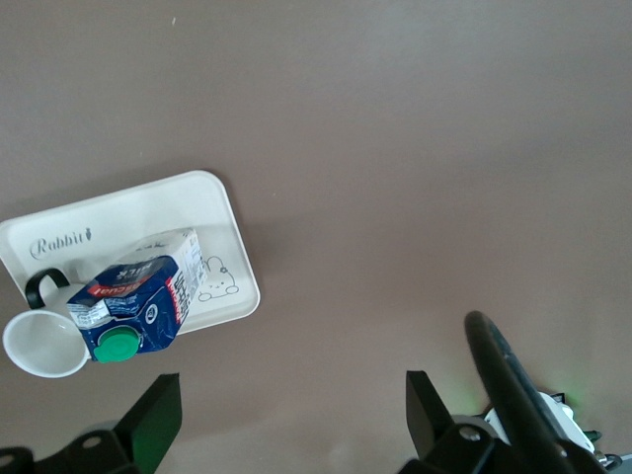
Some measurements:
Q: Depth to the milk @ x=139, y=297, please.
[a] 53.3cm
[b] 84.3cm
[c] 33.7cm
A: c
Q: Find the depth of pixel x=153, y=75.
[a] 76.7cm
[b] 44.8cm
[c] 26.2cm
[d] 15.3cm
A: b
Q: please estimate depth for pixel x=591, y=156
[a] 53.7cm
[b] 36.3cm
A: a
Q: Please report the distance between the lens and pixel x=412, y=251.
[a] 30.3cm
[b] 56.0cm
[c] 8.9cm
[d] 16.4cm
A: b
Q: Compute the depth of pixel x=608, y=66 in camera coordinates.
[a] 49.7cm
[b] 93.6cm
A: a
Q: Is pixel x=275, y=140 further back in the scene than pixel x=172, y=324?
[a] Yes
[b] No
A: a
Q: Range to pixel x=402, y=450?
[a] 69.7cm
[b] 45.4cm
A: a
